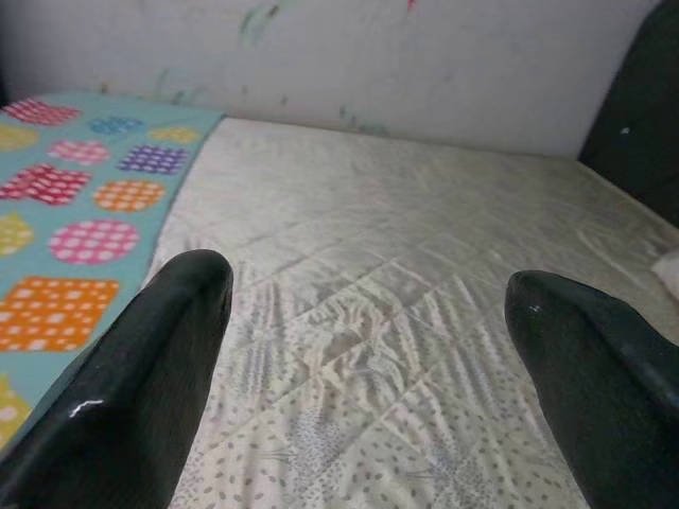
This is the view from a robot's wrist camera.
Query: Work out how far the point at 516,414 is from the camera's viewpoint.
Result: 21 in
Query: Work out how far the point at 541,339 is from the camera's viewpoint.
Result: 3 in
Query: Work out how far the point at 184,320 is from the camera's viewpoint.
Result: 3 in
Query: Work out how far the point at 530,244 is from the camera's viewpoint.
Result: 36 in
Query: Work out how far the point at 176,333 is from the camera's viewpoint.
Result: 3 in
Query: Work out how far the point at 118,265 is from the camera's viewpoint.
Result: 26 in
